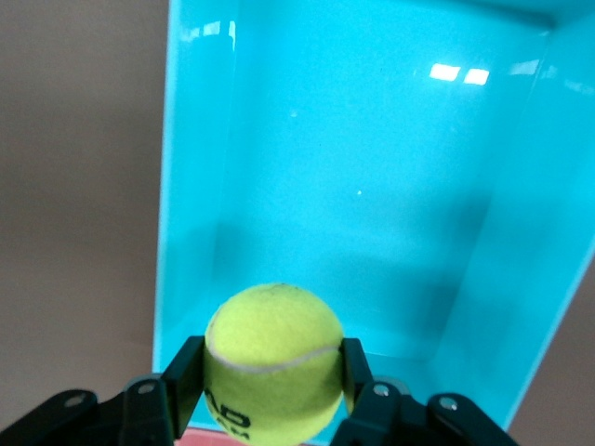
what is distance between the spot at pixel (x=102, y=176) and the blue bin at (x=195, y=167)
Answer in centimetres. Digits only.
12.2
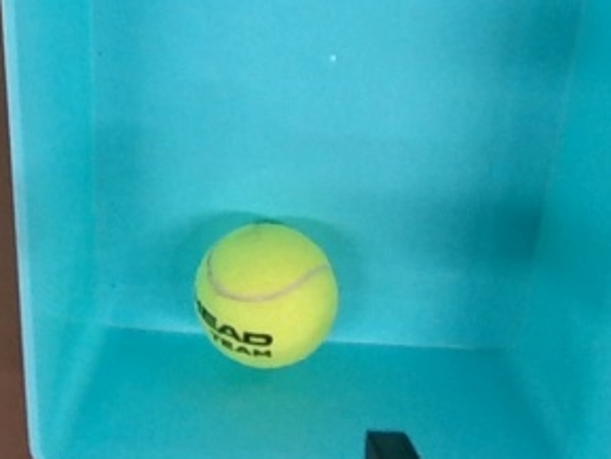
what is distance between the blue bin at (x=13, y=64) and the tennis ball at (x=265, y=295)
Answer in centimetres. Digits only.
15.3
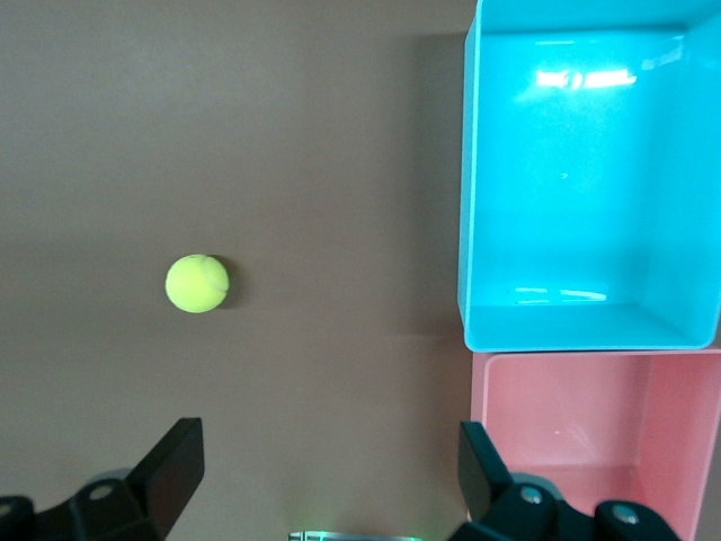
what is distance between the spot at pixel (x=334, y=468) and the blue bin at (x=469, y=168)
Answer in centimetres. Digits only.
43.6
